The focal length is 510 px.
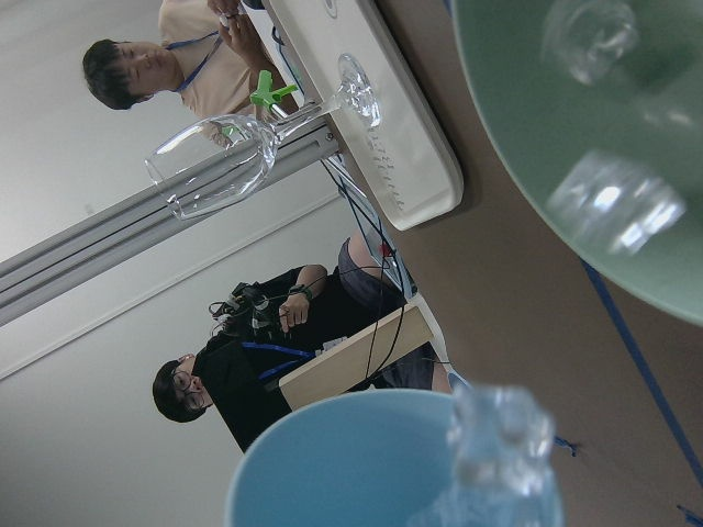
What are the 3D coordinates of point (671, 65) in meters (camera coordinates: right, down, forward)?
(0.097, -0.061, 0.154)

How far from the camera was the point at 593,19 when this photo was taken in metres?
0.157

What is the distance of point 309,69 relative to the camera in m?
0.552

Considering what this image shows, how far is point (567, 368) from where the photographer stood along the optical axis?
367mm

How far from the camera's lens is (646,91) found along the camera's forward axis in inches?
6.29

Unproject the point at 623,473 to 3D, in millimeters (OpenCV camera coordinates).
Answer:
(200, 153, 375)

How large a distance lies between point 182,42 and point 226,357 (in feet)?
3.569

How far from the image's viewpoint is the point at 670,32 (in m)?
0.151

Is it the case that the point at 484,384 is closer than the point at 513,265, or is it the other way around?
the point at 513,265

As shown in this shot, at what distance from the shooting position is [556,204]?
0.170 m

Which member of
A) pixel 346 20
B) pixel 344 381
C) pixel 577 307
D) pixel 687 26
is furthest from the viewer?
pixel 344 381

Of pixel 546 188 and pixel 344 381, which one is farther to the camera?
pixel 344 381

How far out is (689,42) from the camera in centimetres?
14.8

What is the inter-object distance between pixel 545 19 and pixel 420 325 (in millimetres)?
1137

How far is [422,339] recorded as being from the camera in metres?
1.279

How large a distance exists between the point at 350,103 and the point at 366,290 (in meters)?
1.051

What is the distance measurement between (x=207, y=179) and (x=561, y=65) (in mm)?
331

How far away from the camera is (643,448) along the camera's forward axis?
0.325m

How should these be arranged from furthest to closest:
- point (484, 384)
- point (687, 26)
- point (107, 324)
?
point (107, 324) > point (484, 384) > point (687, 26)

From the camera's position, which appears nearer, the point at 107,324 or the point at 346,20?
the point at 346,20

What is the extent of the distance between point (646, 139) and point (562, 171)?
2.6 cm

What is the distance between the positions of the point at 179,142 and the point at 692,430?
404mm

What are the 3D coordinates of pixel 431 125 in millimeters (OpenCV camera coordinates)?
(53, -95, 345)
